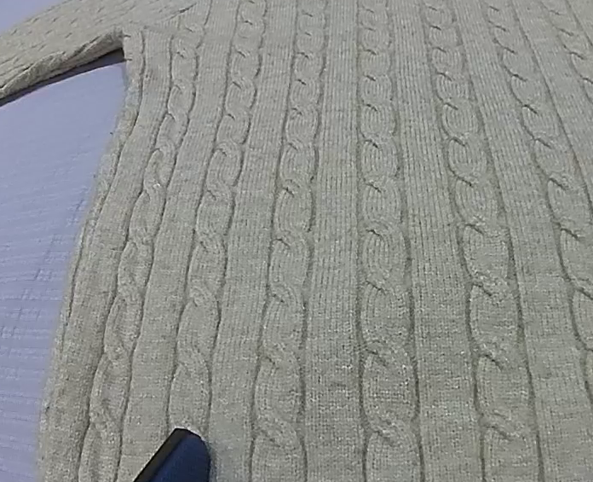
> Less than 9 cm between the lens and pixel <291, 244>? Return a boolean.
False
> Less than 10 cm between the lens and pixel <511, 107>? Return a boolean.
False
> Less than 30 cm between the lens and pixel <506, 414>? Return a boolean.
True
> Less than 20 cm between the lens and pixel <505, 223>? Return a boolean.
True
> Less than 7.1 cm between the lens and pixel <451, 424>? Return a boolean.
False
